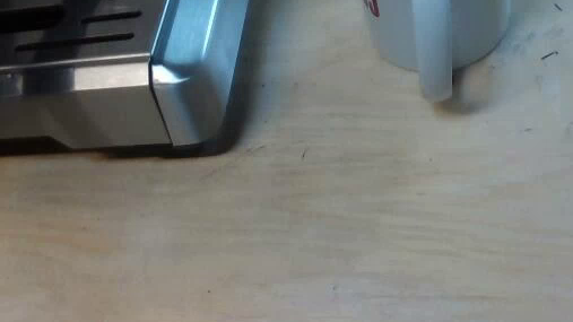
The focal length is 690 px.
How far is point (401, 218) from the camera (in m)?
0.331
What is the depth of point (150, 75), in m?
0.328
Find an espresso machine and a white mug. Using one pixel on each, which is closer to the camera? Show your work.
Espresso machine: pixel (181, 53), depth: about 33.6 cm
White mug: pixel (435, 2), depth: about 29.9 cm
Comparison: 29.9 < 33.6
Answer: white mug
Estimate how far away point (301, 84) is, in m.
0.388
